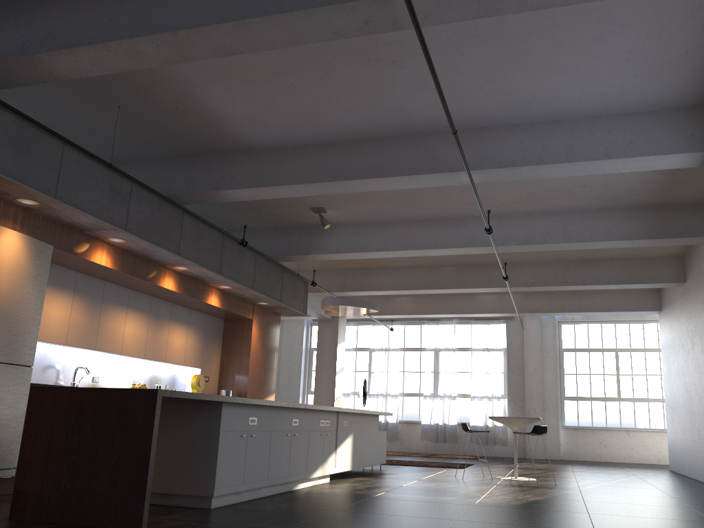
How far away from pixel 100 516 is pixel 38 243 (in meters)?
3.08

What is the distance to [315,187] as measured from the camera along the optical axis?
7212 mm

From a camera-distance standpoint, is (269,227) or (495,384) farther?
(495,384)

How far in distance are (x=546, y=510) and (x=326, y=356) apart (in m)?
10.1

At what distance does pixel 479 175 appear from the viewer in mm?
6711

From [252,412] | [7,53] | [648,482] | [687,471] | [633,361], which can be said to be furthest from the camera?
[633,361]

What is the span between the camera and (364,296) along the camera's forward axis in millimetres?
15832

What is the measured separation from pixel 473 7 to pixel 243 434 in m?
4.16

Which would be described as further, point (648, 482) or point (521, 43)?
point (648, 482)

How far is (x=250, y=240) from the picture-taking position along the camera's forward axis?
1053cm

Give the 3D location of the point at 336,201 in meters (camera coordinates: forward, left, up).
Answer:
(9.06, 0.62, 1.13)

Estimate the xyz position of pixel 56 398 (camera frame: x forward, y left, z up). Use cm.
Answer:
(459, 242, -91)

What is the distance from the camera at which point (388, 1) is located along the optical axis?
157 inches

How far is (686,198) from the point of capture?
8473 mm

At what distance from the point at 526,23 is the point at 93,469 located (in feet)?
15.6

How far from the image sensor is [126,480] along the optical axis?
4268 millimetres

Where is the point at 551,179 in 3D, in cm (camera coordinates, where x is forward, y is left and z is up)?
(801, -228, 128)

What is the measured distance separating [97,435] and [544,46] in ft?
15.5

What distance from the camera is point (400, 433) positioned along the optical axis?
17515 millimetres

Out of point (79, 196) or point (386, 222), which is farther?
point (386, 222)

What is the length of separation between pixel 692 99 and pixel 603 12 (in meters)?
1.81

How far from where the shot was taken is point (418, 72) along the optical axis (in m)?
5.68

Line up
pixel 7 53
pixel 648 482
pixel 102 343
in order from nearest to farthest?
1. pixel 7 53
2. pixel 102 343
3. pixel 648 482
